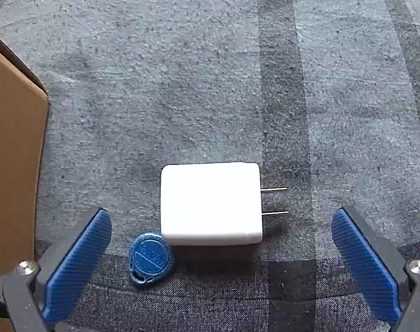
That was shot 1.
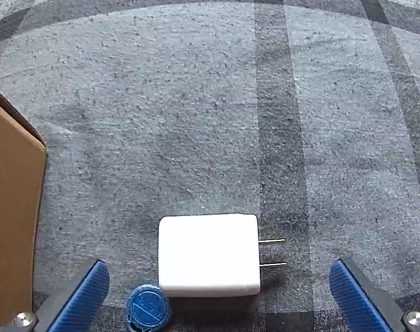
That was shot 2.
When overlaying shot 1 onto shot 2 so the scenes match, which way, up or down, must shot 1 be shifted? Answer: Down
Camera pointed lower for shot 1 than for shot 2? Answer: Yes
